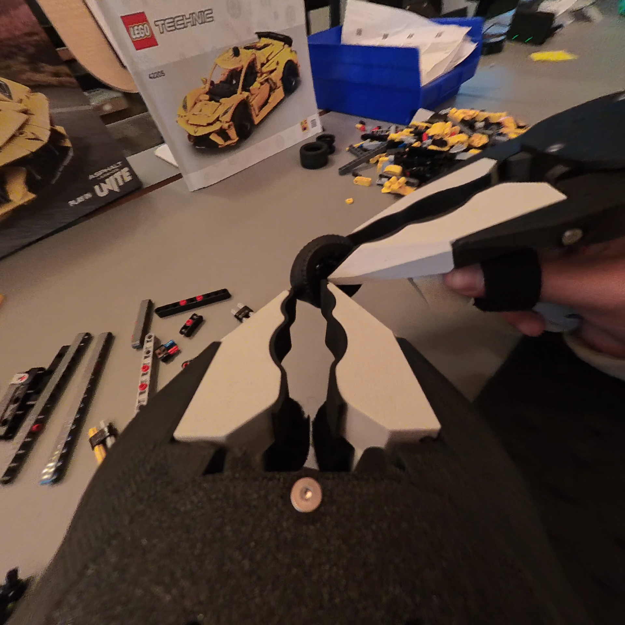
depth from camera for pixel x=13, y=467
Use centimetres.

18.1

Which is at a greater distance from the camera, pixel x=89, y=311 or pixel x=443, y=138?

pixel x=443, y=138

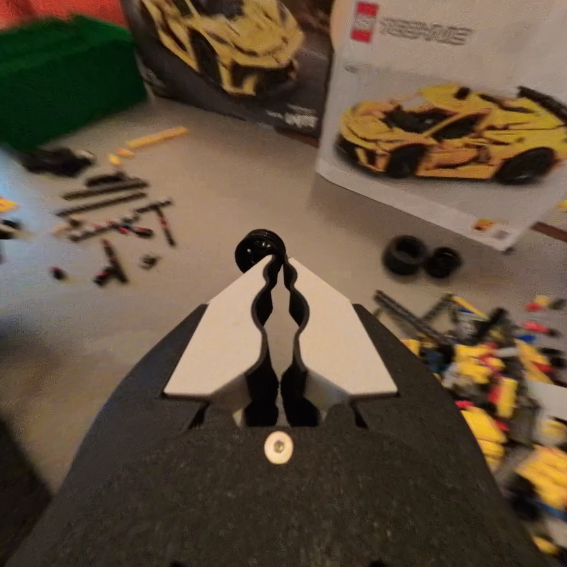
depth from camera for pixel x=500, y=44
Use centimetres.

19.2

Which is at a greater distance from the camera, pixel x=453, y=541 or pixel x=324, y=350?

pixel x=324, y=350

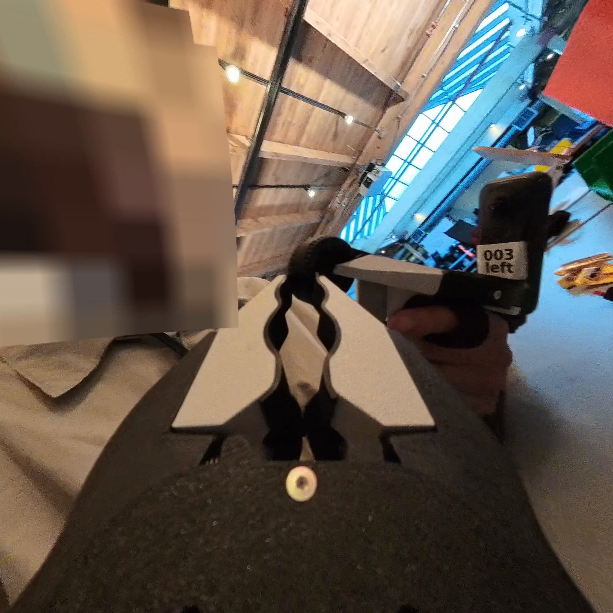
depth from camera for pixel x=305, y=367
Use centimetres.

32.8

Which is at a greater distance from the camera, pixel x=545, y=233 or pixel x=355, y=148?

pixel x=355, y=148

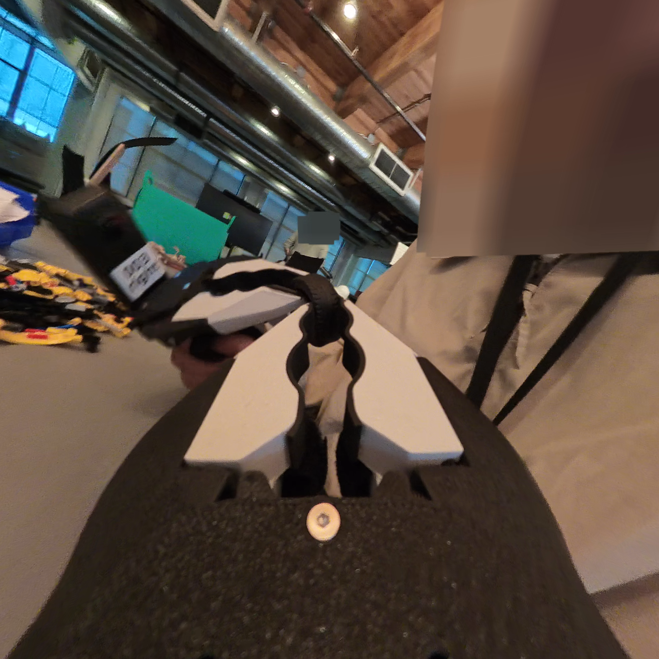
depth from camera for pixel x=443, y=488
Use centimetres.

5.8

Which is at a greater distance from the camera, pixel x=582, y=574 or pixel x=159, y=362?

pixel x=159, y=362

